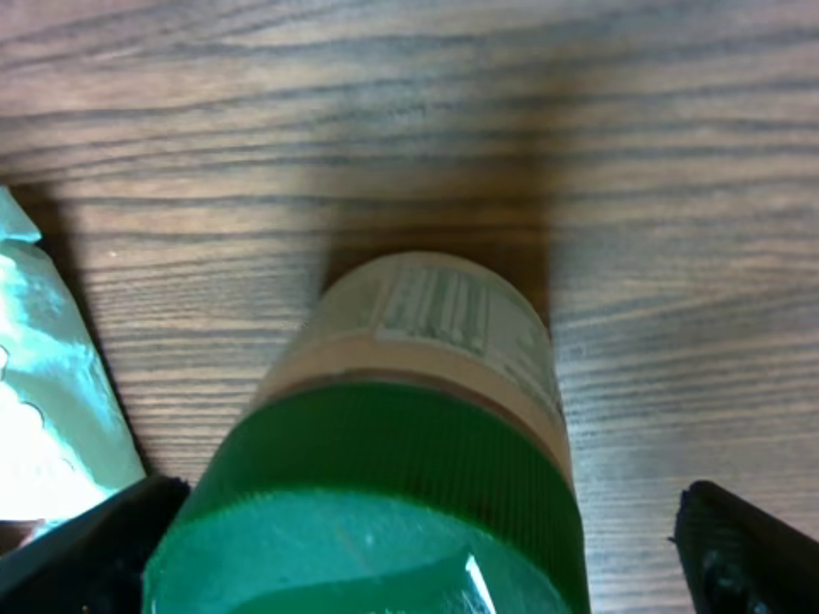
What is the vertical displacement of the green ribbed cap from the gripper axis in the tool frame, in centimetres? A rough figure will do. Return JSON. Count down as positive.
Answer:
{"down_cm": -2}
